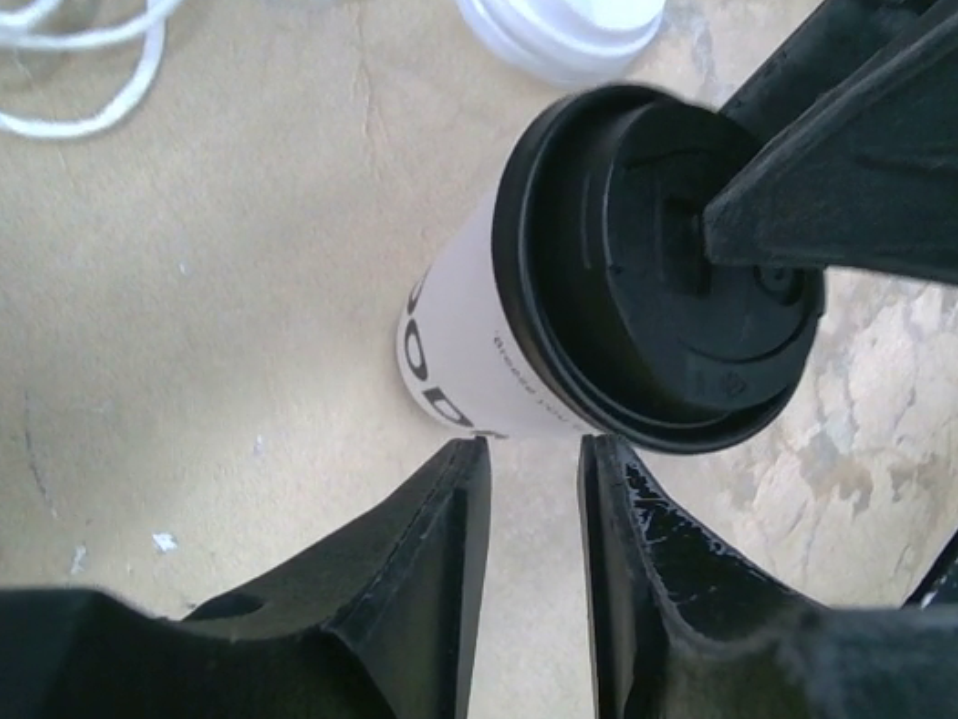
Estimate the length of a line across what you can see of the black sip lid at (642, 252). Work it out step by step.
Physical span ≈ 8.3 cm
Edges: (569, 101), (735, 442)
Span in pixels = √((735 - 569)² + (442 - 101)²) = 379 px
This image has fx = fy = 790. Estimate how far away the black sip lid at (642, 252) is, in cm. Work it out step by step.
Depth = focal length · physical span / span in pixels = 790 · 8.3 / 379 = 17.3 cm
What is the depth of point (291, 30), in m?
0.261
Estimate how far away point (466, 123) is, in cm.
28.9
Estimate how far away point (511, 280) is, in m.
0.160
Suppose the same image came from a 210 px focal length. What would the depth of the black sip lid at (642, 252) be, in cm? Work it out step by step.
Depth = focal length · physical span / span in pixels = 210 · 8.3 / 379 = 4.6 cm
